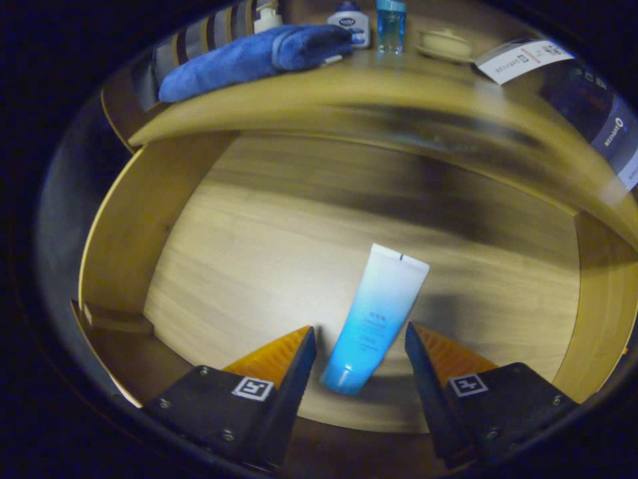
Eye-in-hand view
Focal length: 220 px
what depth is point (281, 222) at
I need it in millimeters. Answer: 199 millimeters.
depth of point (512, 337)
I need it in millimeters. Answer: 118 millimeters.
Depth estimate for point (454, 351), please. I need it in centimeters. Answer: 8.6 centimeters.
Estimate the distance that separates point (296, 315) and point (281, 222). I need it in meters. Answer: 0.095 meters.
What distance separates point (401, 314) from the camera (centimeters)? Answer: 12.6 centimeters.
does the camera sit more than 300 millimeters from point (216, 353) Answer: No.
